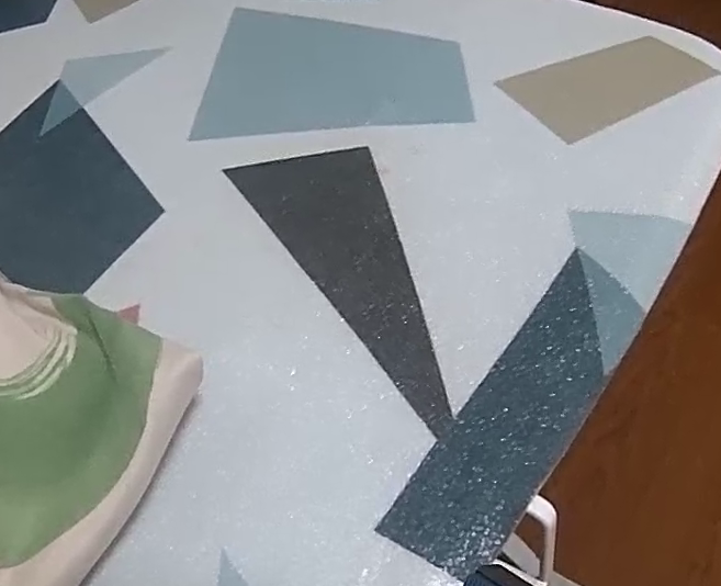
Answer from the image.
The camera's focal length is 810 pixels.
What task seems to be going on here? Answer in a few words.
Possibly handling or folding cloth
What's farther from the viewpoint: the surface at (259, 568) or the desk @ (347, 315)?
The desk @ (347, 315).
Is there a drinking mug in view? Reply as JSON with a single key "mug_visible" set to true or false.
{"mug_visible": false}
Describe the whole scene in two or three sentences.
A pale surface with rounded corners is printed with geometric shapes in light blue, dark blue, dark grey and tan. A piece of green and cream fabric lies on it at the left. Brown, wood-like flooring shows beyond the edge on the right, and a white bent bar is near the bottom.
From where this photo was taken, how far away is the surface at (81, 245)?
Approx. 32.6cm.
